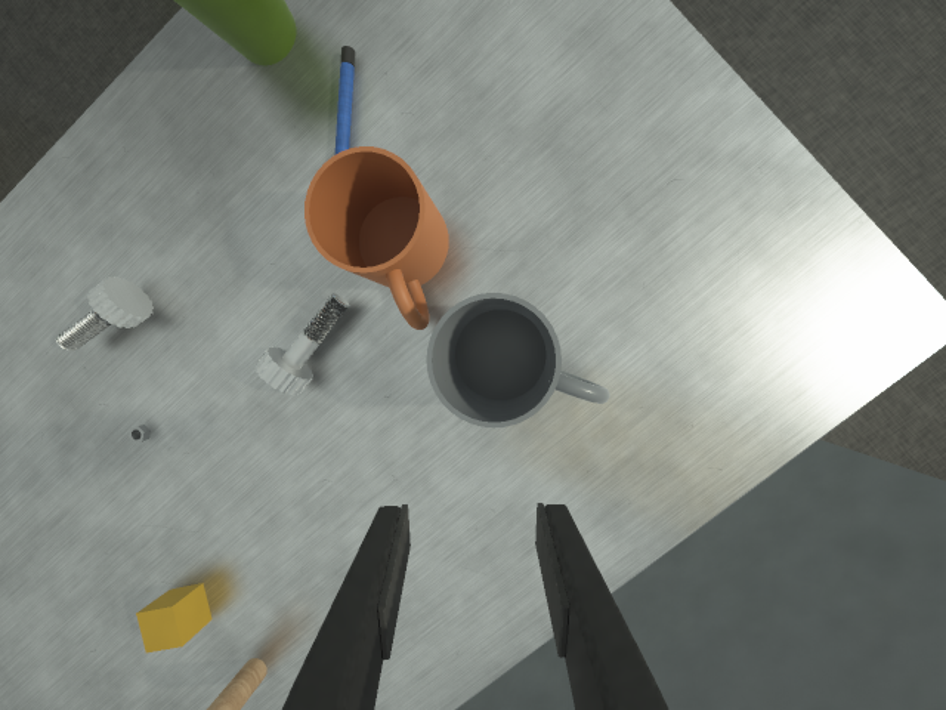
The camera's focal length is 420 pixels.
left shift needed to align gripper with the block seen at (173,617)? Yes.
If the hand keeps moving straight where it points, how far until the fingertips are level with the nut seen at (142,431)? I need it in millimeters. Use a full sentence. For the fingertips to be even with the nut seen at (142,431), the arm must advance 208 millimeters.
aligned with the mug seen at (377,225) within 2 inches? No.
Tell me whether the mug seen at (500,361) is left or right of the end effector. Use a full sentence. The mug seen at (500,361) is positioned to the gripper's right.
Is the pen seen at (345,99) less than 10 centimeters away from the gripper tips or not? No.
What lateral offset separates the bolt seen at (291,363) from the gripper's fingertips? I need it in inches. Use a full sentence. The lateral shift required before the jaws line up with the bolt seen at (291,363) is 5 inches left.
